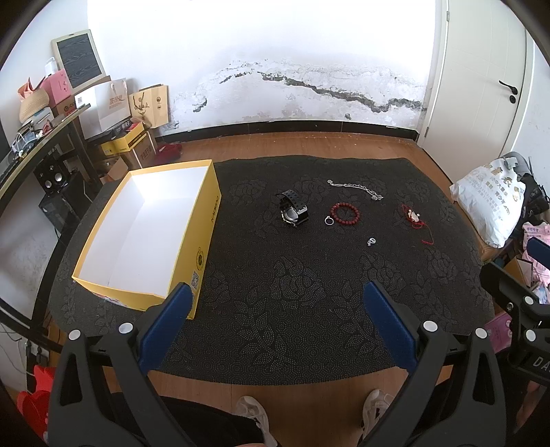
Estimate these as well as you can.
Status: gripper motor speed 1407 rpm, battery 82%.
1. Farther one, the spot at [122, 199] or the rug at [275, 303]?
the spot at [122, 199]
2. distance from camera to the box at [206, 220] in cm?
39.2 cm
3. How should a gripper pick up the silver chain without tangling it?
Pinch one end and lift slowly.
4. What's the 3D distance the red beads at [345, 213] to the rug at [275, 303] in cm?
25.2 cm
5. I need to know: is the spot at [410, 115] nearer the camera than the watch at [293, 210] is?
no
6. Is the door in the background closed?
Yes, the door is closed.
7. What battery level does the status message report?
82%
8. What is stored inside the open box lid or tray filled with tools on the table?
Nothing is stored there, as the open box on the table is empty rather than filled with tools.
